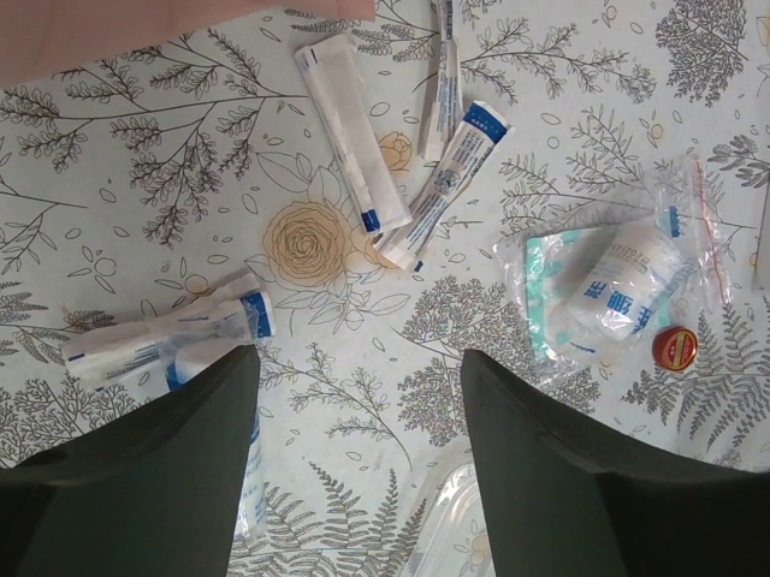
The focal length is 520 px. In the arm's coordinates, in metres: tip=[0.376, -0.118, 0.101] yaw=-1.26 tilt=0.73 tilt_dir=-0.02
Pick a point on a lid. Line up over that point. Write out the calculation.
Lid: pixel (450, 553)
Where the gripper would land: (307, 296)
Offset right in the picture ≈ 0.078 m
Offset up in the picture ≈ -0.153 m
Picture right, in the arm's axes = (cos(yaw), sin(yaw)) = (cos(-1.26), sin(-1.26)) = (0.306, -0.952)
Picture up, in the arm's axes = (-sin(yaw), cos(yaw)) = (0.952, 0.306)
Move = offset right × picture right + offset up × picture up = 0.078 × (0.306, -0.952) + (-0.153) × (0.952, 0.306) = (-0.122, -0.121) m
Target = tip + move = (0.376, -0.118) + (-0.122, -0.121) = (0.254, -0.239) m
Length of the move = √((-0.122)² + (-0.121)²) = 0.172 m
Lined up before the move (within 0.02 m)? 0.172 ≥ 0.02, so no
